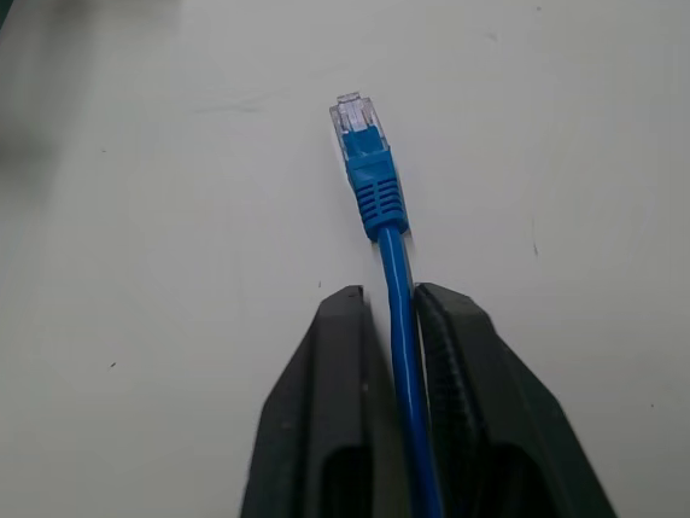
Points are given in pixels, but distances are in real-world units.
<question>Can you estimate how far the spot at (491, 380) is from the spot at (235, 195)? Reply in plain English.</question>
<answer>My estimate is 3.2 inches.</answer>
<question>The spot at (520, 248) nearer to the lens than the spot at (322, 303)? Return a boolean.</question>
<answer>false</answer>
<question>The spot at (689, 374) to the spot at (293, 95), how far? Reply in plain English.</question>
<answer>Just about 4.6 inches.</answer>
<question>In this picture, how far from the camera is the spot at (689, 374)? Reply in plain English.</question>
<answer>Around 3.7 inches.</answer>
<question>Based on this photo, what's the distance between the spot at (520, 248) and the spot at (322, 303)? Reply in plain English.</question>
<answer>Around 2.0 inches, point to point.</answer>
